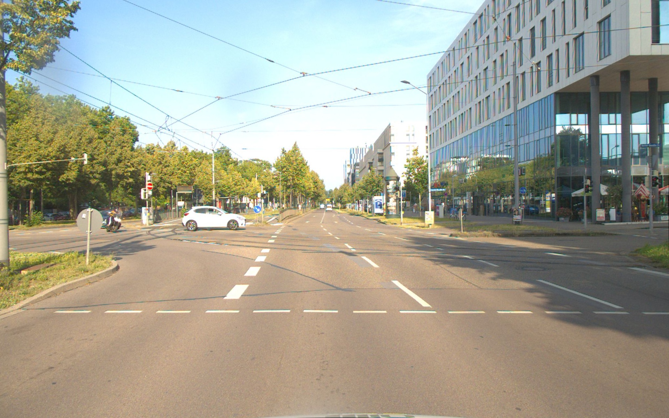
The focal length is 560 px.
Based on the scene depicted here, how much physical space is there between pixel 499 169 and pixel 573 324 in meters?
59.7

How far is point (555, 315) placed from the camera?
789 cm

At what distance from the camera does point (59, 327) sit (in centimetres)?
702

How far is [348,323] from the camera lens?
7.20 meters

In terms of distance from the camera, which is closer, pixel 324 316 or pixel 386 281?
pixel 324 316

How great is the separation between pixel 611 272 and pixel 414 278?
14.6 feet

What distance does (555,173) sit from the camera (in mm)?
49147

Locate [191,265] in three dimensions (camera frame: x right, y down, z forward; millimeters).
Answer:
(-3746, 1447, 14158)

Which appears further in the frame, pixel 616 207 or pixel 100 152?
pixel 100 152

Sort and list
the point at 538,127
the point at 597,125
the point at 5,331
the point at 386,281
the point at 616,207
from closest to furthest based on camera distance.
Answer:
the point at 5,331
the point at 386,281
the point at 597,125
the point at 616,207
the point at 538,127

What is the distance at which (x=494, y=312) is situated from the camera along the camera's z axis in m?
7.99

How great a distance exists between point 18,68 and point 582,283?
10.8 metres

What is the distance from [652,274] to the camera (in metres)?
12.1

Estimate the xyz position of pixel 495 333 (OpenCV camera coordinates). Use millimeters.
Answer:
(1872, 1464, 6762)

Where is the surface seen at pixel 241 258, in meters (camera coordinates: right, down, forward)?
(-2.76, 1.43, 15.80)

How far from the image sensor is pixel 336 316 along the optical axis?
775 centimetres

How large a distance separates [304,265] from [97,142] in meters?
66.9

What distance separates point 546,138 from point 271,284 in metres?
44.9

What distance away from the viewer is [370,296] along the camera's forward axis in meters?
9.40

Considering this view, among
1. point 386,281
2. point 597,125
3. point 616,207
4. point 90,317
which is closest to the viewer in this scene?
point 90,317

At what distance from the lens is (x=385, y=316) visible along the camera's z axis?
25.4ft

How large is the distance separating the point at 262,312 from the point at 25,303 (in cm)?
367

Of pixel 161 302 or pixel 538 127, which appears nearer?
pixel 161 302
